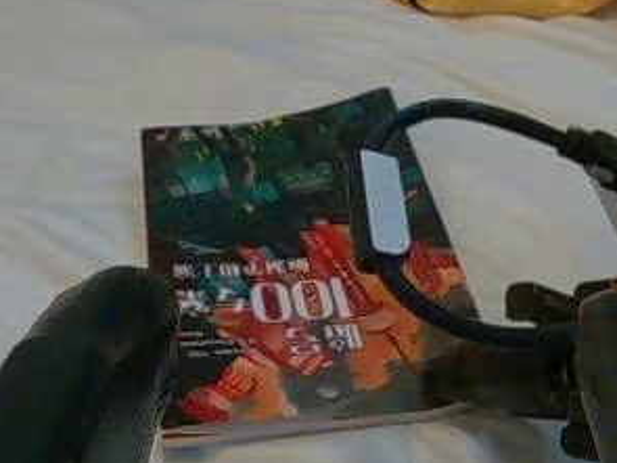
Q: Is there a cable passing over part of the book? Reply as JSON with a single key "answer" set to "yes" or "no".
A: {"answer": "yes"}
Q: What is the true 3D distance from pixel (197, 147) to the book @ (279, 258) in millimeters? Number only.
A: 97
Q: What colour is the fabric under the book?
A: White or off-white
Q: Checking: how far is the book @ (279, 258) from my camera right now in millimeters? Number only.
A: 400
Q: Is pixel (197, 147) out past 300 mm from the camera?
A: yes
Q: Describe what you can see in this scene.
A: A paperback book with a dark green, red and orange illustrated cover lies on a pale, wrinkled cloth, and its printed text looks flipped. A black cable with a pale, flat rectangular piece along it curves over the right side of the book. Dark gripper parts show at the lower left and right, and part of something yellow is visible at the top edge.
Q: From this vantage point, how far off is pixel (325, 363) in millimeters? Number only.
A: 354
